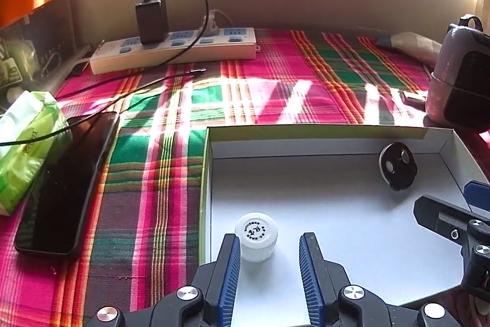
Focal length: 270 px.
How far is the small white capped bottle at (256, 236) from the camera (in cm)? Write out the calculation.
Actual size ≈ 3.2 cm
Opposite edges: (256, 212), (256, 262)
Size in the image = 262 − 212 = 50 px
Depth = focal length × actual size / size in the image = 270 × 3.2 / 50 = 17.3 cm
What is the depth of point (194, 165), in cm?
21.9
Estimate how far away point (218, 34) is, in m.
0.358
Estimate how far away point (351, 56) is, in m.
0.402
